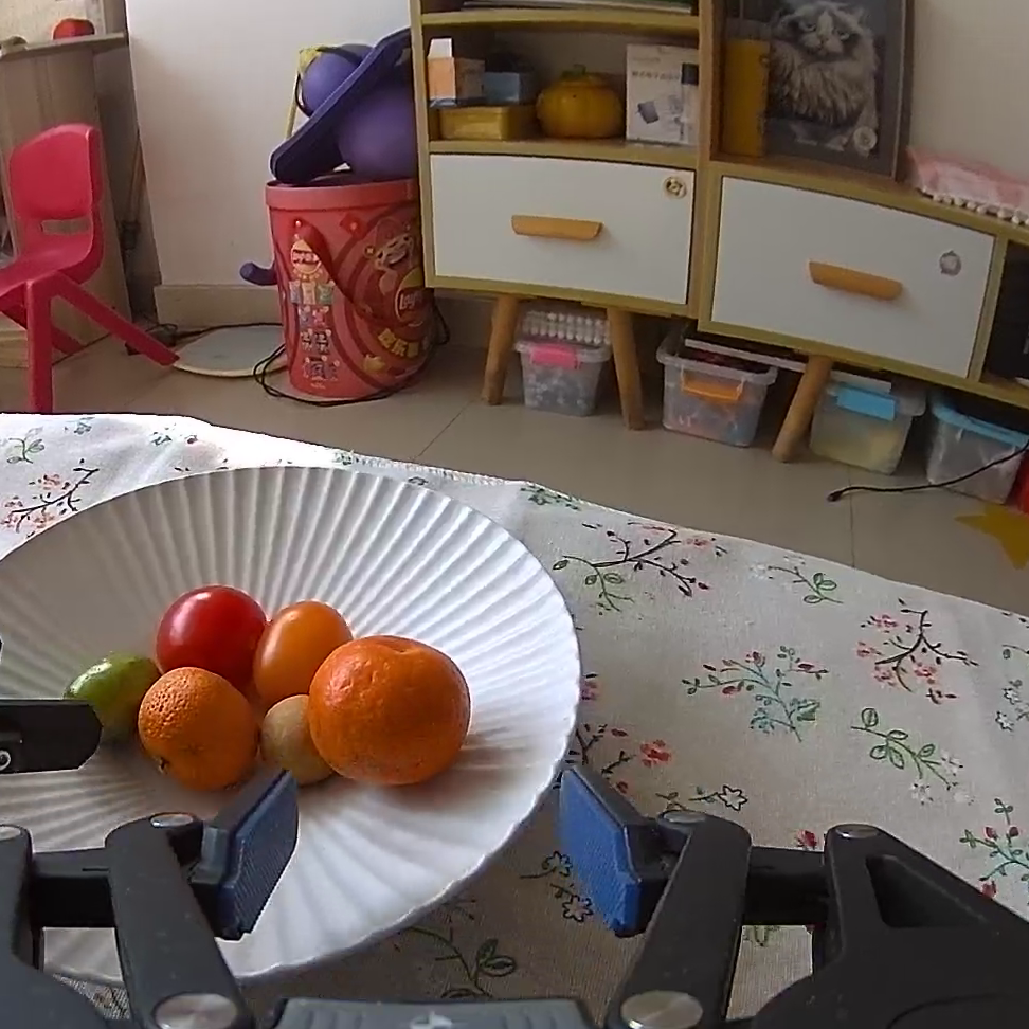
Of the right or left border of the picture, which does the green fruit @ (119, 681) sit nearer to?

left

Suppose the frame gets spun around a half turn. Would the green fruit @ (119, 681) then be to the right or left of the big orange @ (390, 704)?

right

